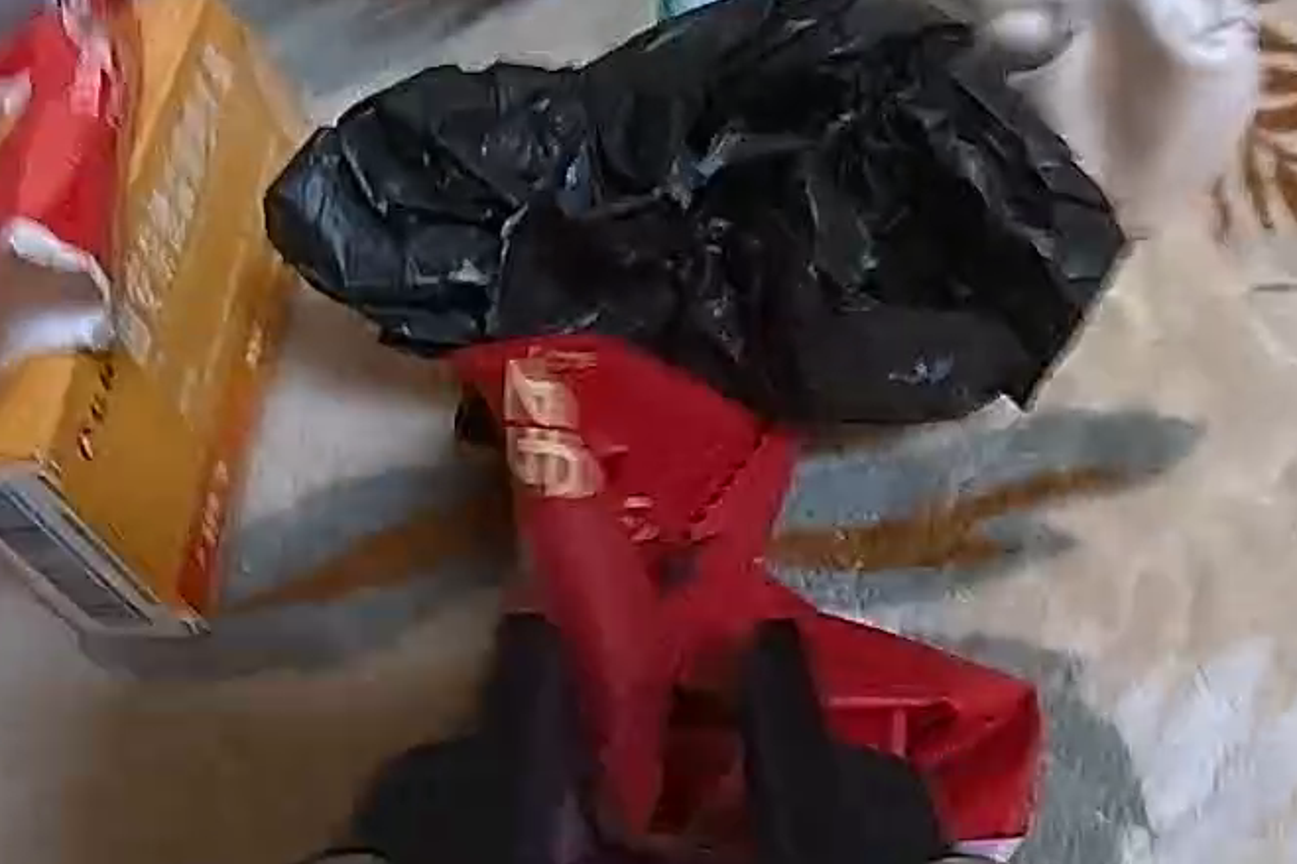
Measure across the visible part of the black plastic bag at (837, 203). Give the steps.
Real size ≈ 10.5 cm
Opposite edges: (354, 108), (1114, 259)
Size in pixels = √((1114 - 354)² + (259 - 108)²) = 775 px
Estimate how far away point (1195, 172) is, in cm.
17.7
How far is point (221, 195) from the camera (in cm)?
18.3
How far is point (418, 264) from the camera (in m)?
0.15
